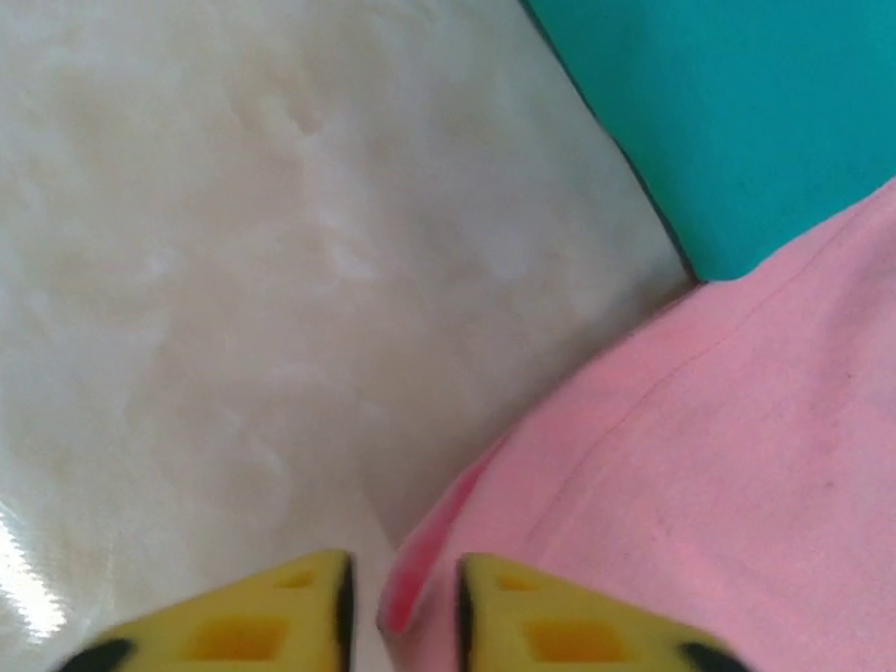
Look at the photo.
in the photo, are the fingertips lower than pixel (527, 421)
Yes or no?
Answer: Yes.
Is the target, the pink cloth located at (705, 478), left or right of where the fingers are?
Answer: right
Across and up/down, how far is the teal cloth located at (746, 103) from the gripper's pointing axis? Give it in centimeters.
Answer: 6.8 right, 6.7 up
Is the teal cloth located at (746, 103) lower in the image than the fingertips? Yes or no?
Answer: No.
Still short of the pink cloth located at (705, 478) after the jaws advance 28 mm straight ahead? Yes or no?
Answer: Yes.
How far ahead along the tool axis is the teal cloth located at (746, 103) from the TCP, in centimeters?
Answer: 6.1
